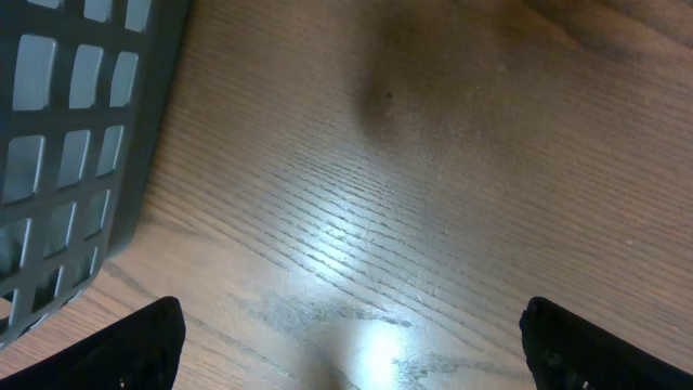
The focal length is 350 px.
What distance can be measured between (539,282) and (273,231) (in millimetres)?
165

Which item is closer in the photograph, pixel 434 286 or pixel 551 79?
pixel 551 79

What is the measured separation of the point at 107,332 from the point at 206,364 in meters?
0.22

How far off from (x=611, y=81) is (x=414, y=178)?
11.0 cm

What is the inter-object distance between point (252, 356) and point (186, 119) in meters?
0.17

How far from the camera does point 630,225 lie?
0.625ft

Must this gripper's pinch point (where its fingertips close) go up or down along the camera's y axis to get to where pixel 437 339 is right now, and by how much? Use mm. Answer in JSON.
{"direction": "down", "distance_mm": 58}

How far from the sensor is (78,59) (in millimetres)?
132

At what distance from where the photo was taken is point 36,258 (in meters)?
0.15

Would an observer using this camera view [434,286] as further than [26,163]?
Yes

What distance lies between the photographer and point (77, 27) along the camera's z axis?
127 millimetres

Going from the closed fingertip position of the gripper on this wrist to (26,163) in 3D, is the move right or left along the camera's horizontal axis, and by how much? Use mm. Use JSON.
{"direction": "left", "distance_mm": 118}

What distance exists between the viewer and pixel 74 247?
0.582 ft

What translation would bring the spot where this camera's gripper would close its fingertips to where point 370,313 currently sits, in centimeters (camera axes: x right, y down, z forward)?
(1.5, 4.3, 13.3)

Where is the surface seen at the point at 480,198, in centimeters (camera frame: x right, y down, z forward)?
(7.5, 0.2, 20.1)

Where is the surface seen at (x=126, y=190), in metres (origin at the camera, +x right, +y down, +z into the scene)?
(-0.134, -0.003, 0.209)

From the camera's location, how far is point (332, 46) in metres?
0.20

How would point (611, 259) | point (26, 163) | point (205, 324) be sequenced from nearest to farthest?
1. point (26, 163)
2. point (611, 259)
3. point (205, 324)

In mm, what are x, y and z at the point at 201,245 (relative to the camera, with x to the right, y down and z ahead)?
(-100, 34, 239)

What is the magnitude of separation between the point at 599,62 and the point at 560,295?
129mm

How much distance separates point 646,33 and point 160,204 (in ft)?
0.96

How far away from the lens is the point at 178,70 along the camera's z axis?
214 mm

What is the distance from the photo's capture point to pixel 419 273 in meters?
0.22

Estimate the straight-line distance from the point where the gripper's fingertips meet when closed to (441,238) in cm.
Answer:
12.8

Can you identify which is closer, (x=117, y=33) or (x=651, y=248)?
(x=117, y=33)

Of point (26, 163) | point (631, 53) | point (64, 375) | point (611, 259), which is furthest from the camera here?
point (611, 259)

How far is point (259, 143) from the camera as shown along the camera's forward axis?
0.708ft
